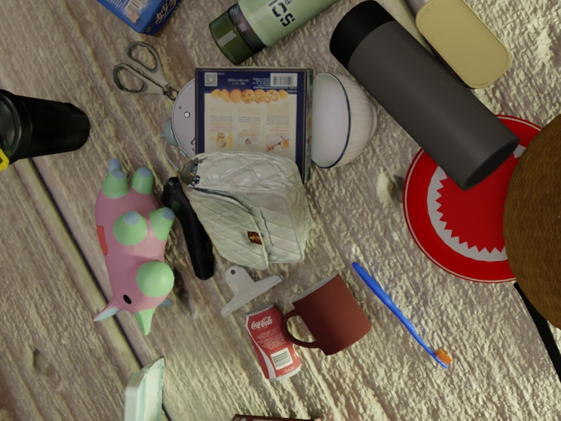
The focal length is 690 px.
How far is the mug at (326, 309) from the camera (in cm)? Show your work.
Edge pixels: (289, 341), (356, 299)
True size across the line of sight: about 10.4 cm
Size in the image = sqrt((356 - 289)^2 + (341 - 299)^2) = 79 px
Distance from the camera = focal length * true size / size in the image = 690 * 10.4 / 79 = 90.8 cm
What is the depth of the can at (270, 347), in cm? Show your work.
Edge pixels: (258, 309), (286, 378)
True size across the line of sight: about 10.2 cm
Size in the image = sqrt((286 - 258)^2 + (378 - 309)^2) = 74 px
Distance from the camera = focal length * true size / size in the image = 690 * 10.2 / 74 = 95.1 cm
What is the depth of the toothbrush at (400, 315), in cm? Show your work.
Edge pixels: (352, 262), (446, 368)
True size across the line of sight: about 18.7 cm
Size in the image = sqrt((446 - 352)^2 + (368 - 262)^2) = 142 px
Distance from the camera = focal length * true size / size in the image = 690 * 18.7 / 142 = 90.9 cm
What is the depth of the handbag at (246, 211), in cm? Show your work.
Edge pixels: (190, 205), (310, 205)
True size across the line of sight: about 14.9 cm
Size in the image = 310 - 190 = 120 px
Distance from the camera = focal length * true size / size in the image = 690 * 14.9 / 120 = 85.7 cm
